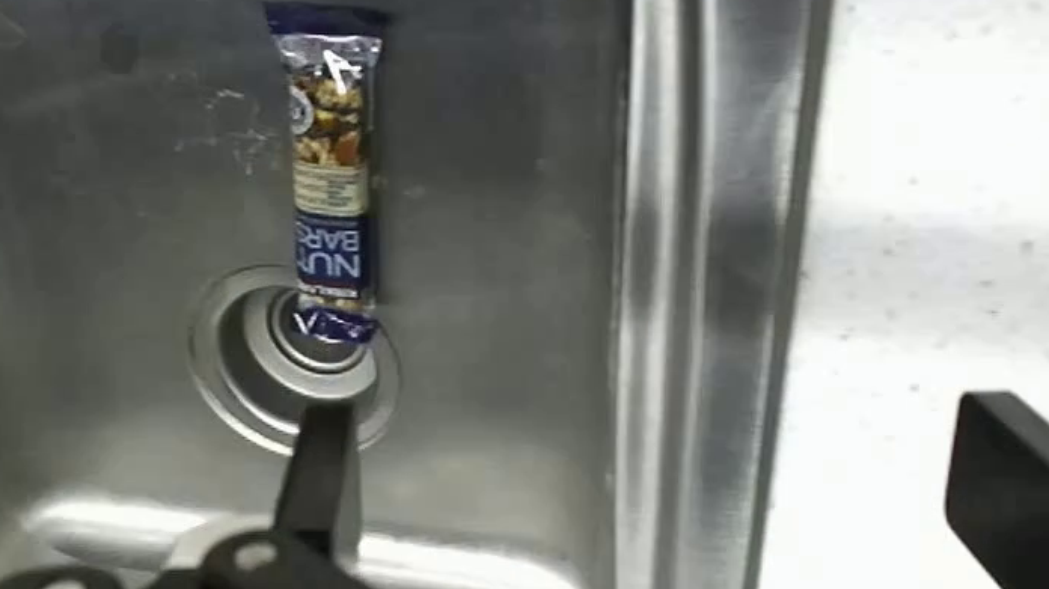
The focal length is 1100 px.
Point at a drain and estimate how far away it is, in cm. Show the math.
Location: (273, 369)
Opposite edges: (197, 308), (383, 428)
Apparent size = √((383 - 197)² + (428 - 308)²) = 221 px
Actual size ≈ 11.4 cm
Depth = focal length · actual size / apparent size = 1100 · 11.4 / 221 = 56.7 cm
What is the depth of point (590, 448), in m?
0.530
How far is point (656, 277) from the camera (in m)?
0.334
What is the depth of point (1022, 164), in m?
0.288
